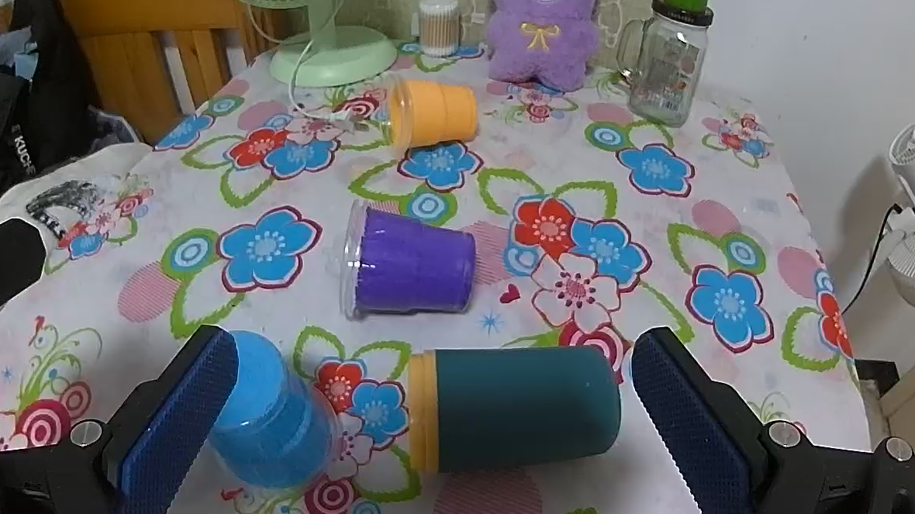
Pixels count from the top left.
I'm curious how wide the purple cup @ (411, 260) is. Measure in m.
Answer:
0.08m
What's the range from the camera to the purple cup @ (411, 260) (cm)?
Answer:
28cm
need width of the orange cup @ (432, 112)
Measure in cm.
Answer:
6cm
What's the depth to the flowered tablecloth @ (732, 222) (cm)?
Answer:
38cm
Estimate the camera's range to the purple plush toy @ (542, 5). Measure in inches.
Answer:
20in
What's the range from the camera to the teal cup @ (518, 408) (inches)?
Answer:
8in
